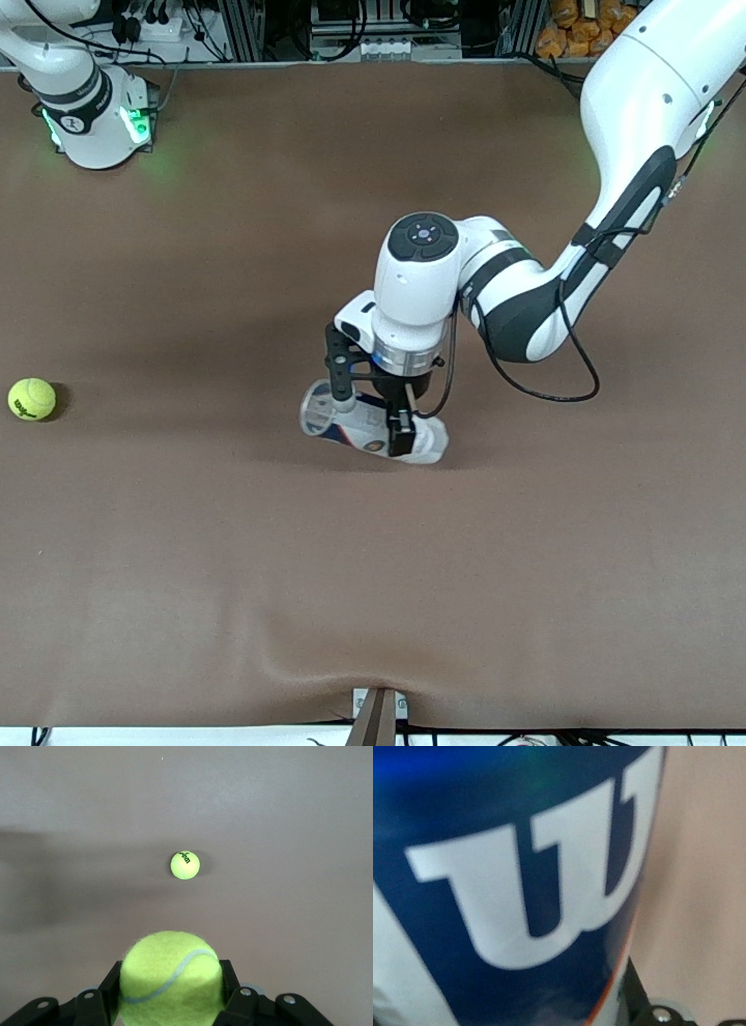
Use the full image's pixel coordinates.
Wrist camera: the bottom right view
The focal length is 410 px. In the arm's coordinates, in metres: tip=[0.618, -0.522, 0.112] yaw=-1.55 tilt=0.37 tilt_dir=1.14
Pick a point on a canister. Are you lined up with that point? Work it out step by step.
Canister: at (501, 840)
Going straight down, the gripper lands at: (520, 986)
Error right in the image ≈ 0.036 m (measured in the arm's xy plane; from this camera angle, the point appears left of the landing spot)
Error up in the image ≈ 0.054 m
Image right, in the arm's axes = (cos(yaw), sin(yaw)) = (cos(-1.55), sin(-1.55)) = (0.021, -1.000)
Image up, in the arm's axes = (-sin(yaw), cos(yaw)) = (1.000, 0.021)
Move = error right · image right + error up · image up = 0.036 · (0.021, -1.000) + 0.054 · (1.000, 0.021) = (0.055, -0.035) m
New position = tip + move = (0.618, -0.522) + (0.055, -0.035) = (0.673, -0.557) m
Length of the move = √(0.055² + (-0.035)²) = 0.065 m
Lined up (within 0.02 m)? 0.065 ≥ 0.02, so no
